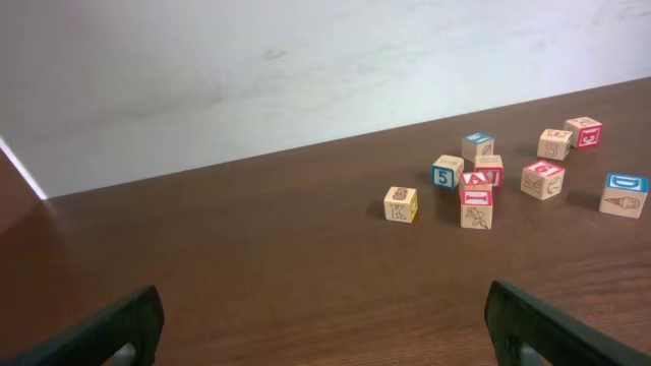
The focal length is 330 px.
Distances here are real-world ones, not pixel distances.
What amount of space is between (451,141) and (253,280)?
0.38 metres

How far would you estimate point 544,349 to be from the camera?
7.1cm

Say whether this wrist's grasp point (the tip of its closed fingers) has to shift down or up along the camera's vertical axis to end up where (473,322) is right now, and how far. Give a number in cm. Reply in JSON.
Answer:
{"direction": "down", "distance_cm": 7.7}

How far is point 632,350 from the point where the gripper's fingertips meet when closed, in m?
0.07

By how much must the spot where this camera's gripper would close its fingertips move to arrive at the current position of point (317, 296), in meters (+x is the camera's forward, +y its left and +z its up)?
(0.217, 0.008, -0.073)

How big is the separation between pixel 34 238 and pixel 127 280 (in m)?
0.26

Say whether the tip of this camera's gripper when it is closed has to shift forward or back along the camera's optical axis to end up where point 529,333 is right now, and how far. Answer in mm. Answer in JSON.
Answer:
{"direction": "back", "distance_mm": 19}

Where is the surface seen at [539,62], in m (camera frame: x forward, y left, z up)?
(0.578, -0.376, 0.214)

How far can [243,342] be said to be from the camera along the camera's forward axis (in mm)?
283

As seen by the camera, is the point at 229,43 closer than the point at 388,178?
No

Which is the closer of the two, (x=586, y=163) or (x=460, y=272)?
(x=460, y=272)

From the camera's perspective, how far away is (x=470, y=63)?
571mm

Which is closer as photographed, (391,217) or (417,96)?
(391,217)

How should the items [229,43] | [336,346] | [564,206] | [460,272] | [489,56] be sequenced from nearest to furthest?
1. [336,346]
2. [460,272]
3. [564,206]
4. [229,43]
5. [489,56]

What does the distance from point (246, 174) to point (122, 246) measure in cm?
21.3

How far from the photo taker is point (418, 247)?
0.34 m

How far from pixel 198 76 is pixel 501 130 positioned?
510mm

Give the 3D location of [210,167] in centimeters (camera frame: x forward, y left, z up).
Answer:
(62.5, 22.2, 3.1)

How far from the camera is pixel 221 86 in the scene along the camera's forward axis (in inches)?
22.19

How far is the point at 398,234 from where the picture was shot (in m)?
0.37

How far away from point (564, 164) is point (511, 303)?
43.1 centimetres

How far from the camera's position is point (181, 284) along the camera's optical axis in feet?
1.19

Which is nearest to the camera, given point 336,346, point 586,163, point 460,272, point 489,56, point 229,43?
point 336,346

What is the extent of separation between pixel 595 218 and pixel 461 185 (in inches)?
5.19

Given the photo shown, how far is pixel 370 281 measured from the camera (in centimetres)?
31.7

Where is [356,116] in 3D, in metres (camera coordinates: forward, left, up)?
(0.608, -0.054, 0.124)

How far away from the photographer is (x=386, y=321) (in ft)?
0.91
